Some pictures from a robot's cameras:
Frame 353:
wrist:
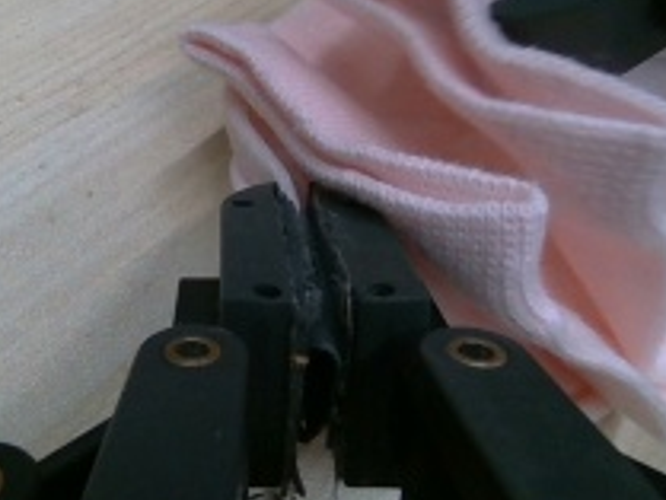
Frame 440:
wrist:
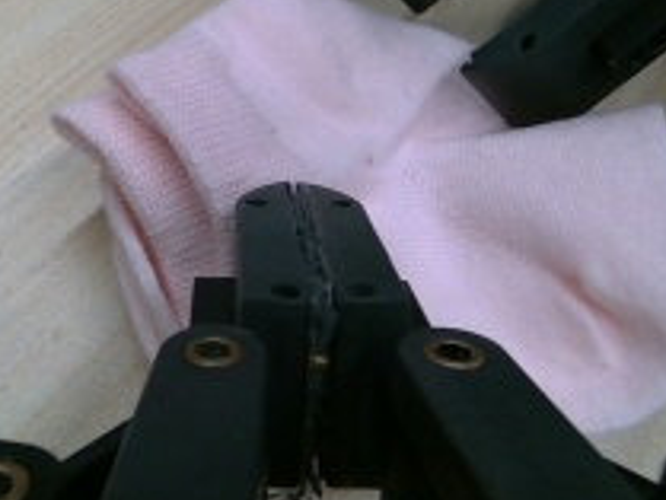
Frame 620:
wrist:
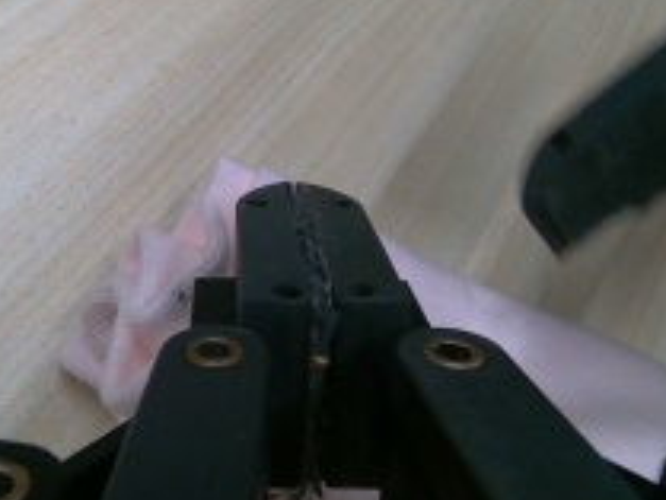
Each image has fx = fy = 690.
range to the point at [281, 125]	6.0 inches.
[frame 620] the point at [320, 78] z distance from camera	6.4 inches.
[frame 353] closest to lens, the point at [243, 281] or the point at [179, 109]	The point at [243, 281].
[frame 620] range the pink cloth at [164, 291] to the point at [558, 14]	6.1 inches.
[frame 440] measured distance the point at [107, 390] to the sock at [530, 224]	2.8 inches.
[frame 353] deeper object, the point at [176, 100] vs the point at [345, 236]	The point at [176, 100].
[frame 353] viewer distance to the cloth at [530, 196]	3.2 inches.
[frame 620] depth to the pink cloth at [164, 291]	4.4 inches.
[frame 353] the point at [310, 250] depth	3.3 inches.
